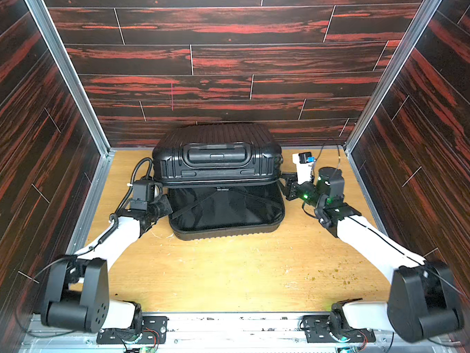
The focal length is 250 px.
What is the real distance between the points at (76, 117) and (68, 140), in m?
0.124
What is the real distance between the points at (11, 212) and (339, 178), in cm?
88.2
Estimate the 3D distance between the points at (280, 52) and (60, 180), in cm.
91.3
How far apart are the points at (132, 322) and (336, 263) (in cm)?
67.9
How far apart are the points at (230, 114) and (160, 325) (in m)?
0.801
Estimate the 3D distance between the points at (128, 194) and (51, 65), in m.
0.555
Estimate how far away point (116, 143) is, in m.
1.248
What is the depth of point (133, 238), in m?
0.613
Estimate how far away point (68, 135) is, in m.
0.962
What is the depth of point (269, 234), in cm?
92.1
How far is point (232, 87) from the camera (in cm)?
99.3
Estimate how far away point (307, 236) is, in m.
0.945
